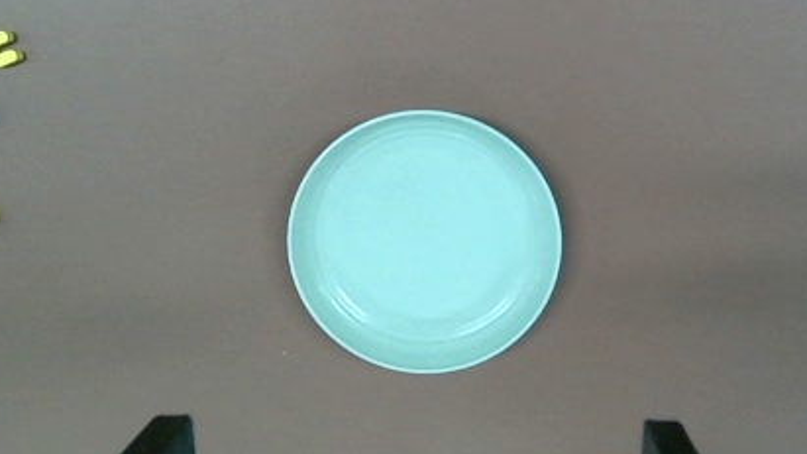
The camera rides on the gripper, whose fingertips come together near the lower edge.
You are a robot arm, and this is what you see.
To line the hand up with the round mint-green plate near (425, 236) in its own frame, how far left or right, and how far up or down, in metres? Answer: In the gripper frame, pointing the fingers straight at the round mint-green plate near (425, 236) calls for a shift of 0.024 meters left and 0.045 meters down.
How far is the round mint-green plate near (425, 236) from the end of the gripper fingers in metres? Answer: The Euclidean distance from the gripper fingertips to the round mint-green plate is 0.408 meters.
